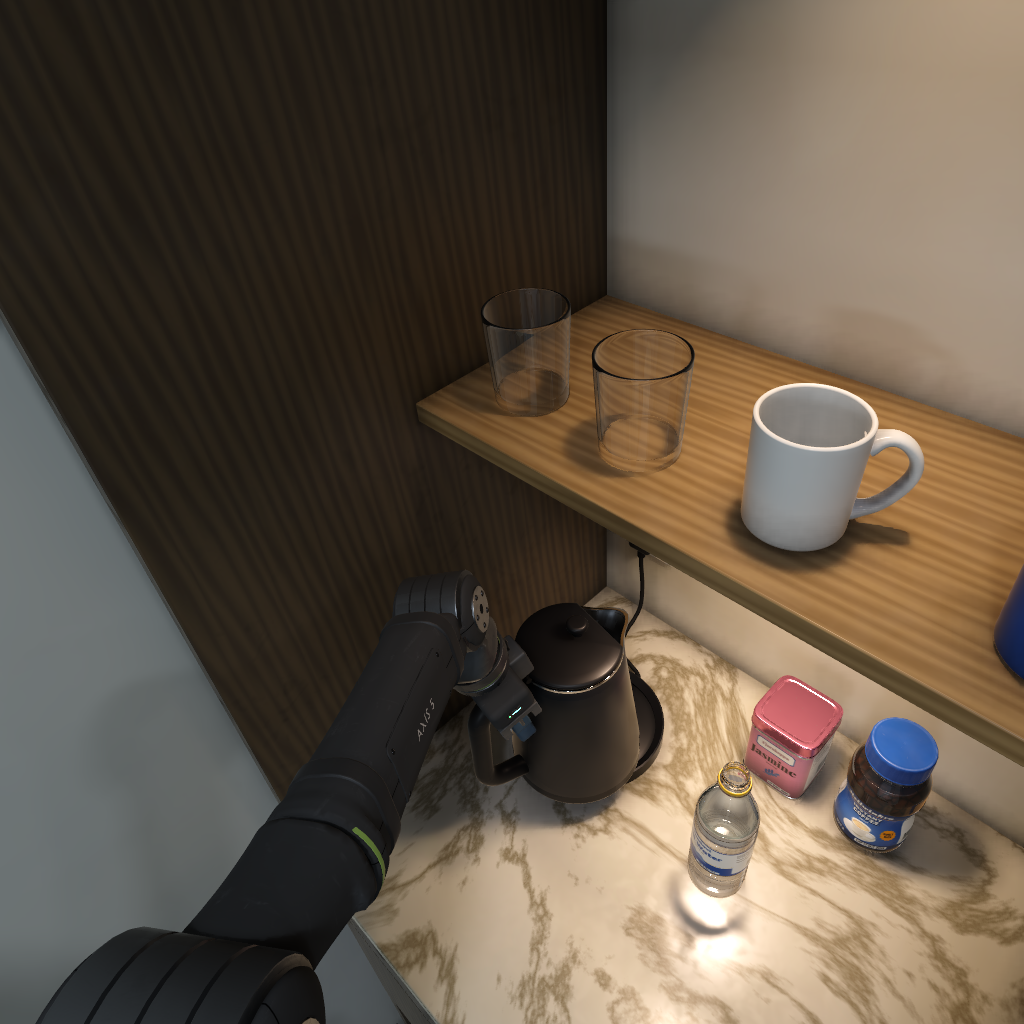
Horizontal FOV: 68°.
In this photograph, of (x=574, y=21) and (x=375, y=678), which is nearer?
(x=375, y=678)

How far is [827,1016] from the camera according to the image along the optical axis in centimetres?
75.2

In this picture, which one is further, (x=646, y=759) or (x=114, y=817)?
(x=646, y=759)

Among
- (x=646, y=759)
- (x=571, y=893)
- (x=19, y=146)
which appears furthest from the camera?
(x=646, y=759)

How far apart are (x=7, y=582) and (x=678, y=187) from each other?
0.674m

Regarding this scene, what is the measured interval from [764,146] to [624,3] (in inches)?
7.26

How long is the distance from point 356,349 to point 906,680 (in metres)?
0.492

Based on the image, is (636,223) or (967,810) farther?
(967,810)

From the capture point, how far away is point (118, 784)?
2.371 feet

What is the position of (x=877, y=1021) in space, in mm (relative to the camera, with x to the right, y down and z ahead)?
(358, 499, 746)

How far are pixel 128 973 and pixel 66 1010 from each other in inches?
0.88

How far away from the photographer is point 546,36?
2.175 feet

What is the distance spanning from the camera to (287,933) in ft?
1.160

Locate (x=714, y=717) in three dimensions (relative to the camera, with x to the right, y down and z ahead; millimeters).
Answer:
(269, 273, 1012)

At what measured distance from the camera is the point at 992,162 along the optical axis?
0.544 meters

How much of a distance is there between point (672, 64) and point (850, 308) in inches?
10.61

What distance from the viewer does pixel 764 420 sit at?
0.548 meters

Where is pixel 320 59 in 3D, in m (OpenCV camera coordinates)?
(-0.134, -0.318, 0.534)

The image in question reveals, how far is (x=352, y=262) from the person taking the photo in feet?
2.046

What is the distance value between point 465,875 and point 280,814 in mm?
520

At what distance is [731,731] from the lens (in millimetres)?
995

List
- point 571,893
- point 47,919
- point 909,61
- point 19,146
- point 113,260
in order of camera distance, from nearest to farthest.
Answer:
point 19,146 → point 113,260 → point 909,61 → point 47,919 → point 571,893

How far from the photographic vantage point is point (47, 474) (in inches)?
21.77
